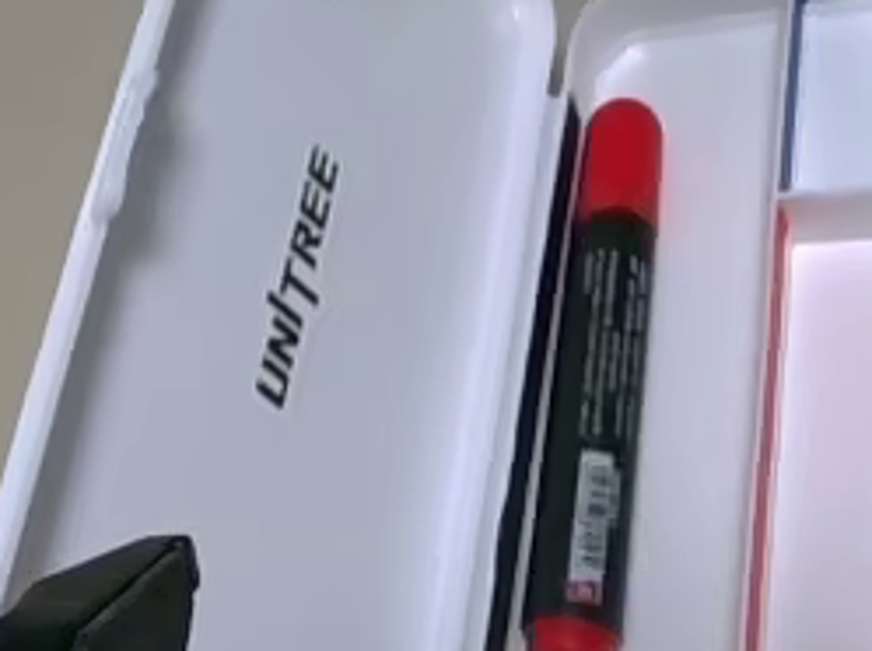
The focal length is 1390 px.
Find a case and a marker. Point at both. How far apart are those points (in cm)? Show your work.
Case: at (288, 376), depth ≈ 24.4 cm
Marker: at (576, 572), depth ≈ 24.9 cm
Gap in the image plane ≈ 6.2 cm
Depth gap = 24.9 − 24.4 = 0.5 cm
Straight-line distance = √(gap in the image plane² + depth gap²) = √(6.2² + 0.5²) = 6.2 cm
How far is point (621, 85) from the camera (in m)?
0.305
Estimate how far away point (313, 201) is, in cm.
25.5
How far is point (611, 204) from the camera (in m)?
0.280
